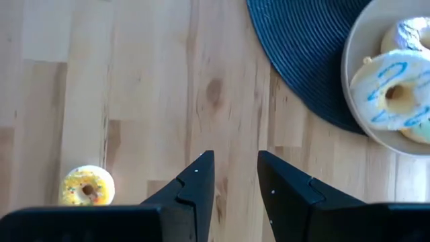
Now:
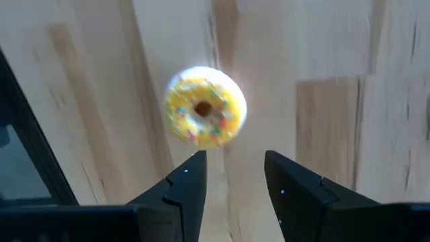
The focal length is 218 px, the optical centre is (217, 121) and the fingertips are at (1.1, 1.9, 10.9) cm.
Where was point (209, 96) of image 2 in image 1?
[92, 182]
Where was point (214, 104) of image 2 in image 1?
[94, 187]
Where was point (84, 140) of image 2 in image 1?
out of view
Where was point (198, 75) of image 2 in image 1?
[88, 170]
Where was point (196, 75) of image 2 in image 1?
[87, 169]
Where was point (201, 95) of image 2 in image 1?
[87, 181]
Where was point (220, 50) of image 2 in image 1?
[106, 157]
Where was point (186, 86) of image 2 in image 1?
[79, 174]
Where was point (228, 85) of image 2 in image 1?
[104, 177]
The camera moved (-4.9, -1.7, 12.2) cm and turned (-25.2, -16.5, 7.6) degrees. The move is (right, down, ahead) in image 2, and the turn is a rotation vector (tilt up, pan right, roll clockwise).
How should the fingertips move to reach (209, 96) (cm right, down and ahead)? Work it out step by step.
Match in image 1: (92, 182)
Lens distortion: small
Without the rotation = (92, 182) rotated by (25.2, 16.5, -7.6) degrees = (170, 93)
Disparity in x = 170 − 209 = -39 px
Pixels from centre = 170 − 217 = -47 px
Depth = (focal length × move right − pixels from centre × move ahead) / disparity = (218 × (-4.9) − (-47) × 12.2) / (-39) = (-1068.2 − (-573.4)) / (-39) = -494.8 / (-39) = 12.7 cm
Right of the camera = (x − centre x) × depth / focal length = (209 − 217) × 12.7 / 218 = -0.5 cm
Down from the camera = (y − centre y) × depth / focal length = (96 − 121) × 12.7 / 218 = -1.5 cm
Offset = (right, down, depth) − fingertips = (-0.5, -1.5, 12.7) − (1.1, 1.9, 10.9) = (-1.6, -3.4, 1.8) cm
Between the fingers? no
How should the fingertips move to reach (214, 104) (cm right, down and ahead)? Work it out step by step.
Match in image 1: (94, 187)
Lens distortion: small
Without the rotation = (94, 187) rotated by (25.2, 16.5, -7.6) degrees = (173, 97)
Disparity in x = 173 − 214 = -41 px
Pixels from centre = 173 − 217 = -44 px
Depth = (focal length × move right − pixels from centre × move ahead) / disparity = (218 × (-4.9) − (-44) × 12.2) / (-41) = (-1068.2 − (-536.8)) / (-41) = -531.4 / (-41) = 13.0 cm
Right of the camera = (x − centre x) × depth / focal length = (214 − 217) × 13.0 / 218 = -0.2 cm
Down from the camera = (y − centre y) × depth / focal length = (104 − 121) × 13.0 / 218 = -1.0 cm
Offset = (right, down, depth) − fingertips = (-0.2, -1.0, 13.0) − (1.1, 1.9, 10.9) = (-1.3, -2.9, 2.1) cm
Between the fingers? no
